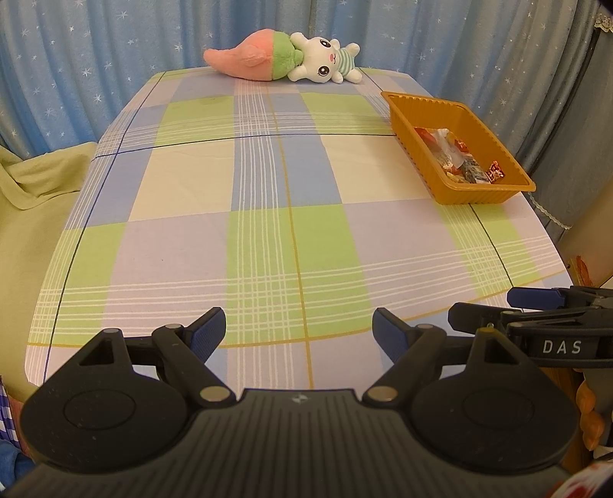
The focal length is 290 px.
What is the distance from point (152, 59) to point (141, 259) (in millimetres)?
754

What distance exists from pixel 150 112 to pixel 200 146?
0.697 ft

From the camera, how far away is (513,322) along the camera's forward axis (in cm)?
11.7

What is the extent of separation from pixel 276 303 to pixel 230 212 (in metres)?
0.139

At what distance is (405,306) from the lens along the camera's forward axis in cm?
29.4

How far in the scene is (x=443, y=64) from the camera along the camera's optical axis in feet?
2.721

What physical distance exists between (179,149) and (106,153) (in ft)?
0.519

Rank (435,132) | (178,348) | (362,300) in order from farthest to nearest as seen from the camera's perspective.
(435,132) → (362,300) → (178,348)

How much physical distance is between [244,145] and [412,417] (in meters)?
0.461

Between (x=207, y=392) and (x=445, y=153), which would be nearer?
(x=207, y=392)

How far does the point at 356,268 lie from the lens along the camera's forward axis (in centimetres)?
32.0

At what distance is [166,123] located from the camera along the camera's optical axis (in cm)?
48.8

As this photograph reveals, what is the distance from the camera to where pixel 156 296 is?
28.0 centimetres

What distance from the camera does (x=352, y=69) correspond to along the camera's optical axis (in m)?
0.634

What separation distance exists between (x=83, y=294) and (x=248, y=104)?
46.6 centimetres

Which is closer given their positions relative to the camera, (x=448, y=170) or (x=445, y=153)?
(x=448, y=170)

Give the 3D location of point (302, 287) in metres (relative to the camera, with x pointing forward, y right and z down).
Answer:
(0.302, 0.003, 0.048)

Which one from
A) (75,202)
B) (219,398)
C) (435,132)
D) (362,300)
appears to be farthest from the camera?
(435,132)

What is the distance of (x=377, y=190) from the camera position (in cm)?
40.3

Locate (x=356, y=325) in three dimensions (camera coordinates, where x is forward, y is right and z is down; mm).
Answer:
(279, 58, 84)

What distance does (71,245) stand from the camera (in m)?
0.307

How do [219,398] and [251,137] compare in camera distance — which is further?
[251,137]

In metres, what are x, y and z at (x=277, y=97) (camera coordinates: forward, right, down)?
(0.560, -0.047, -0.312)
